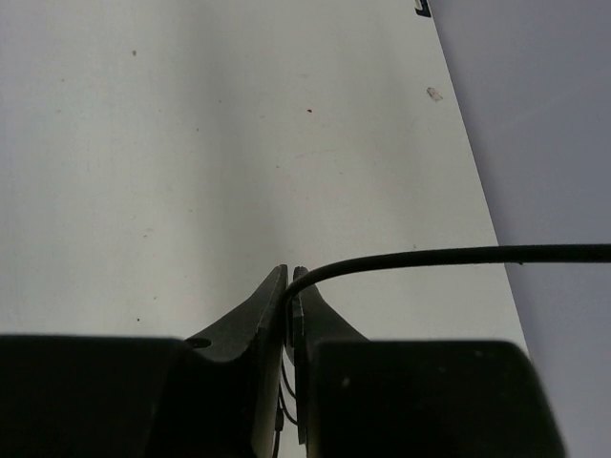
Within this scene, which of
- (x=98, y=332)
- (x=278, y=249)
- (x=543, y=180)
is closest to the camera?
(x=98, y=332)

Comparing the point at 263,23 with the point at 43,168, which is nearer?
the point at 43,168

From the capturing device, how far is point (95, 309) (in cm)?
33.2

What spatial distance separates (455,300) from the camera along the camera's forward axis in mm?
512

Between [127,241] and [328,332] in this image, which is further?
[127,241]

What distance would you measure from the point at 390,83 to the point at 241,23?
233 millimetres

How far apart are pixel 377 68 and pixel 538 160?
26.8 cm

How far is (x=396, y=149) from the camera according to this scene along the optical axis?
1.755 feet

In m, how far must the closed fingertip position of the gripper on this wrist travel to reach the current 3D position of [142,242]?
0.261

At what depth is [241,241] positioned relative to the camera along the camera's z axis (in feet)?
1.326

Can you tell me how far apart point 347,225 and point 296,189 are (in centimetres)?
7.9

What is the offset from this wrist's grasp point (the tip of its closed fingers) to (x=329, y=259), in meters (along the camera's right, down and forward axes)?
(0.035, 0.012, 0.295)

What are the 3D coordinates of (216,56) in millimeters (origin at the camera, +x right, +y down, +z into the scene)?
(-108, -214, 447)

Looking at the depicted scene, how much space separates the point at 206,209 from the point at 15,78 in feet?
0.699

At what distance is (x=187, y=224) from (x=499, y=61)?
51.5cm

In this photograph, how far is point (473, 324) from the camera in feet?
1.689

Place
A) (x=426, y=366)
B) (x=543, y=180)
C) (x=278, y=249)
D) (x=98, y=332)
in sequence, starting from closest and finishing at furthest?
(x=426, y=366)
(x=98, y=332)
(x=278, y=249)
(x=543, y=180)

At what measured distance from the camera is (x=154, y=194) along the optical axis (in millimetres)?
378

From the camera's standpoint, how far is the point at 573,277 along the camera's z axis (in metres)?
0.497

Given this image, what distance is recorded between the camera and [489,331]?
525 millimetres

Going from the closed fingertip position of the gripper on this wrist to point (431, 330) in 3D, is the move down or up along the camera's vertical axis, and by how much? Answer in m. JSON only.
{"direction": "down", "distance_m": 0.108}

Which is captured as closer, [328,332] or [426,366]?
[426,366]

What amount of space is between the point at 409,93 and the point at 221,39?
0.946 feet

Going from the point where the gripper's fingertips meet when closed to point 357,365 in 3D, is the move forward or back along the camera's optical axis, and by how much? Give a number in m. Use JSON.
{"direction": "back", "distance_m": 0.115}

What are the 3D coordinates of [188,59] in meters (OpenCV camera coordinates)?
(-0.136, -0.203, 0.430)

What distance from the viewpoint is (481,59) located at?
0.584 metres

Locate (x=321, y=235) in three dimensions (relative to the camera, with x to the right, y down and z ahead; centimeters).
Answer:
(1.8, 0.1, 44.8)
